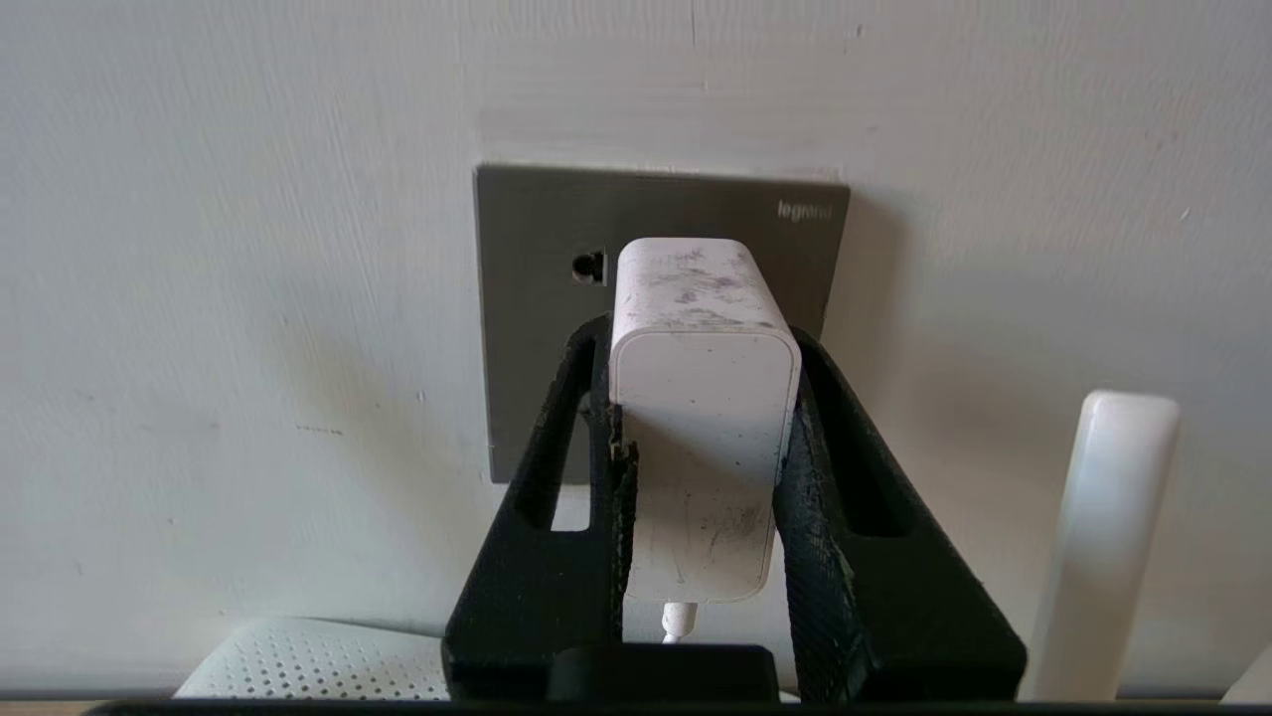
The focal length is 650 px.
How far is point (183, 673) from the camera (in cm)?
23.0
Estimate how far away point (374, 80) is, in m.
0.15
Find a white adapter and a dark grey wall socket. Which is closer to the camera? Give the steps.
White adapter: pixel (704, 349), depth ≈ 9.9 cm
Dark grey wall socket: pixel (562, 217), depth ≈ 15.9 cm
Comparison: 9.9 < 15.9
Closer to the camera: white adapter
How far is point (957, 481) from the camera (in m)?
0.20
